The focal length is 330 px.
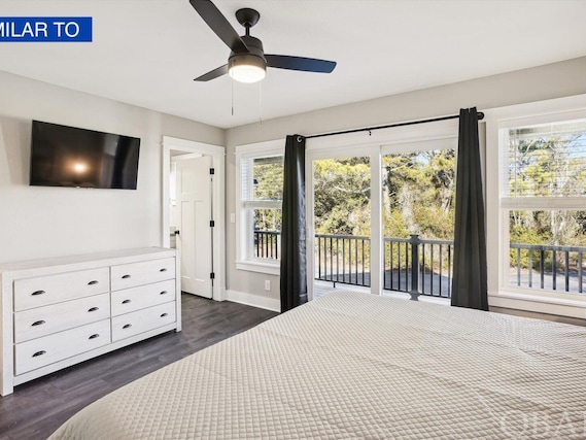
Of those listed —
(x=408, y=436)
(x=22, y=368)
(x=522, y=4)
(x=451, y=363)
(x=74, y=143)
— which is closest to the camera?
(x=408, y=436)

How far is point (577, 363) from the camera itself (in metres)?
1.39

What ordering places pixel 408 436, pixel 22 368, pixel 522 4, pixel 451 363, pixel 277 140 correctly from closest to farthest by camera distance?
1. pixel 408 436
2. pixel 451 363
3. pixel 522 4
4. pixel 22 368
5. pixel 277 140

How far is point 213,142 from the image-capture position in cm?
453

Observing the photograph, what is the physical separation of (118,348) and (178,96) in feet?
8.27

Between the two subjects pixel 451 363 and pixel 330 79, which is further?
pixel 330 79

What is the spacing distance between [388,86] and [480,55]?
30.9 inches

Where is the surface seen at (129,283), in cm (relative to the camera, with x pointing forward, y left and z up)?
(304, 154, -60)

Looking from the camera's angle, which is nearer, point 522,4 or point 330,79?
point 522,4

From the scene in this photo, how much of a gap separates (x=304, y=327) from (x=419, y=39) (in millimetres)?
2036

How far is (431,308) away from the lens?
2.11 meters

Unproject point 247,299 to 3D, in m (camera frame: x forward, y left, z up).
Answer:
(4.51, 0.63, -1.09)

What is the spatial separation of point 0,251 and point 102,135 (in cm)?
133

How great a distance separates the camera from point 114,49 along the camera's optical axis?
232 cm

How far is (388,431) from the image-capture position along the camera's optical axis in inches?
37.8

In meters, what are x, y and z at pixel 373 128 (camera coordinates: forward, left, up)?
(3.47, -0.83, 0.95)

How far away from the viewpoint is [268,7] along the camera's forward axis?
6.17ft

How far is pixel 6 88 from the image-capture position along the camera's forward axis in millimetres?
2638

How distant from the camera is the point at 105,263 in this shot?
2854 millimetres

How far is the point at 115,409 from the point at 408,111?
3289 millimetres

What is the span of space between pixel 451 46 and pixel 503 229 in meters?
1.57

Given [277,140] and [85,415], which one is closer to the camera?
[85,415]

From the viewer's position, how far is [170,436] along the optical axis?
907 millimetres
